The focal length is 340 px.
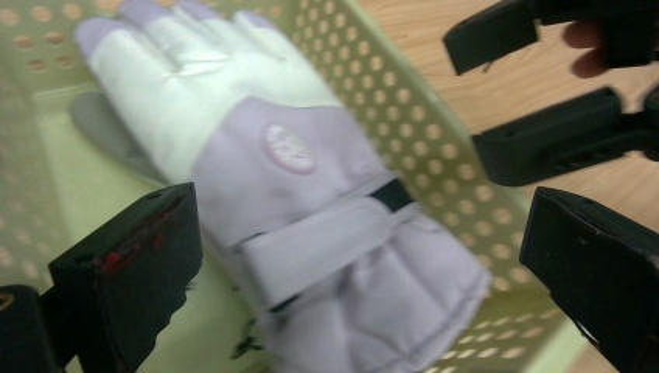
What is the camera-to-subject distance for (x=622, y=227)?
0.216 feet

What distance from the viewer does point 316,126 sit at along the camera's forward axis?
0.593 feet

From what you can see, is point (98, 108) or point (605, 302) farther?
point (98, 108)

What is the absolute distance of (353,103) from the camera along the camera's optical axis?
247 mm

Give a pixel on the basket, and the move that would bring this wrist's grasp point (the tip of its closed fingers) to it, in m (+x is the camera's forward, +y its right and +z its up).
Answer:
(403, 117), offset (0.098, 0.036, 0.051)

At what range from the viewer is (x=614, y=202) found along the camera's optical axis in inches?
12.33

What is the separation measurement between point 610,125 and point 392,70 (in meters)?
0.131

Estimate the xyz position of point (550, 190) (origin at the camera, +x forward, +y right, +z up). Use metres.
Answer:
(0.081, 0.054, -0.001)

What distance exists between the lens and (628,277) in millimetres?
61

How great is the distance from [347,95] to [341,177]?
10.3 cm

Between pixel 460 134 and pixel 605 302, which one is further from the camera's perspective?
pixel 460 134

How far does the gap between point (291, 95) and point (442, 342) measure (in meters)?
0.140

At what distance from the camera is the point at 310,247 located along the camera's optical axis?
0.455 feet

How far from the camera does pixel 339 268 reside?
139 millimetres

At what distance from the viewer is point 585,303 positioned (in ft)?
0.232

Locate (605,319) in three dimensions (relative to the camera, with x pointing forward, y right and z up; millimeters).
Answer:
(67, 55, -26)

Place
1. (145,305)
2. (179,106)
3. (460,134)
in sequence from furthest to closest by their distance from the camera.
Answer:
(460,134)
(179,106)
(145,305)
